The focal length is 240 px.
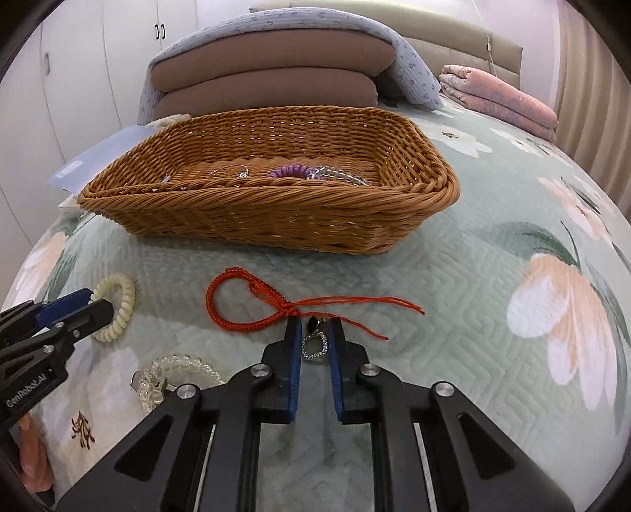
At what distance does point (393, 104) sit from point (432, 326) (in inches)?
26.08

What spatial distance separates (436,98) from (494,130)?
0.763ft

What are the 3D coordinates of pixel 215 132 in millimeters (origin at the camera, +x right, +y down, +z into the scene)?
(-118, -155, 241)

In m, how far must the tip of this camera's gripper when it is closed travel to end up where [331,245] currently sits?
0.050

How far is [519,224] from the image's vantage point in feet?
0.595

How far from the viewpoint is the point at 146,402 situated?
0.083m

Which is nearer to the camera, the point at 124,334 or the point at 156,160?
the point at 124,334

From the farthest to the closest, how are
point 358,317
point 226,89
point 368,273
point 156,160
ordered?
point 226,89 > point 156,160 > point 368,273 > point 358,317

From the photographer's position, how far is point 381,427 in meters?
0.048

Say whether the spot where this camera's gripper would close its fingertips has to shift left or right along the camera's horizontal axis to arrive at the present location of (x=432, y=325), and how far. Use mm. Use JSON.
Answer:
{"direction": "right", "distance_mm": 65}

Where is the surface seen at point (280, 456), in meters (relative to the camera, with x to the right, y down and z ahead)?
(-0.015, 0.085, 0.080)

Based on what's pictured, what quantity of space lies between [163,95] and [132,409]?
0.752 m

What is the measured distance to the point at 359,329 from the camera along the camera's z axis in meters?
0.124

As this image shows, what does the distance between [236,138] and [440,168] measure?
0.738ft

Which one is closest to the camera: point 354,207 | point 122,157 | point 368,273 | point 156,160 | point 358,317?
point 354,207

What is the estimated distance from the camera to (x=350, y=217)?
0.368 ft

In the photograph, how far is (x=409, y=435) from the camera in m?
0.044

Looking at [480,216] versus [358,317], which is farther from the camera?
[480,216]

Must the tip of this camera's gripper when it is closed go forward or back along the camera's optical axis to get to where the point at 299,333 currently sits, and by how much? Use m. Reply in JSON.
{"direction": "back", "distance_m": 0.025}

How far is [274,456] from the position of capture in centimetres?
8.0

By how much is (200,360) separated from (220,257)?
0.074 m

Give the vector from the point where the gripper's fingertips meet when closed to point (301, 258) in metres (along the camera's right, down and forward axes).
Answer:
(-0.010, -0.039, 0.029)

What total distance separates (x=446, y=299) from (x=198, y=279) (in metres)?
0.159

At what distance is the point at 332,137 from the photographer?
0.759 ft

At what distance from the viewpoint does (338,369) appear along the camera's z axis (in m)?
0.078

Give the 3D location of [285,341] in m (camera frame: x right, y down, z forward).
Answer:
(-0.012, 0.032, 0.095)
